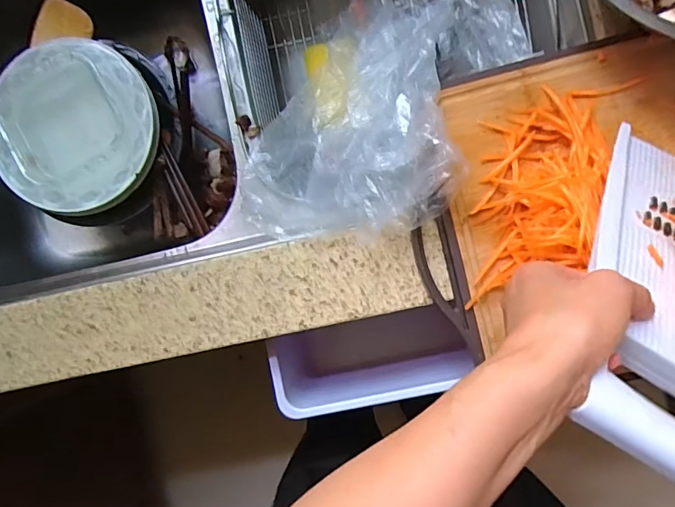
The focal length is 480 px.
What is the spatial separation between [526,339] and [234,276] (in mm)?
288

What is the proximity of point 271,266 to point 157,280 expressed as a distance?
0.116 meters

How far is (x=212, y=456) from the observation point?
3.880 ft

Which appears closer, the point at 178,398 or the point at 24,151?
the point at 24,151

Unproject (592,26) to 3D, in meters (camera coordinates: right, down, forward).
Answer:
(0.238, -0.213, 0.467)

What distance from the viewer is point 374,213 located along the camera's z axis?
1.420ft

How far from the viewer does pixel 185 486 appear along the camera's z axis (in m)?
1.135

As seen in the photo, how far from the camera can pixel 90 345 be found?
47.4cm

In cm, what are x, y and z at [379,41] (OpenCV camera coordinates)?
(4.7, -24.3, 55.5)

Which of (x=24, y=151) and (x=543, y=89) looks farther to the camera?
(x=24, y=151)

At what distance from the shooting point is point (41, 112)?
51.1 centimetres

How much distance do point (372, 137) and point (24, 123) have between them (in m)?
0.385

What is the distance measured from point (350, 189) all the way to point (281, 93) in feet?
0.754

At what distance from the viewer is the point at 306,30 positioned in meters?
0.604

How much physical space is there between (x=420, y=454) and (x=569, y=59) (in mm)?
372

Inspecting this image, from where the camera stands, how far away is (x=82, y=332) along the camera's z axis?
1.551 feet

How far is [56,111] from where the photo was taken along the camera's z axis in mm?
517

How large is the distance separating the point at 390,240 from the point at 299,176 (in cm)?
11.9

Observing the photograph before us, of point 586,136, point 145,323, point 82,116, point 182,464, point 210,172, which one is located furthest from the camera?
point 182,464

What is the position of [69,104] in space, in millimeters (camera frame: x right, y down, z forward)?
(-301, -167, 520)

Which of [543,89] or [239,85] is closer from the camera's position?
[543,89]

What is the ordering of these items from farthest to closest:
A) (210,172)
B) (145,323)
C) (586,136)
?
(210,172) → (145,323) → (586,136)

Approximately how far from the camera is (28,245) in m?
0.628
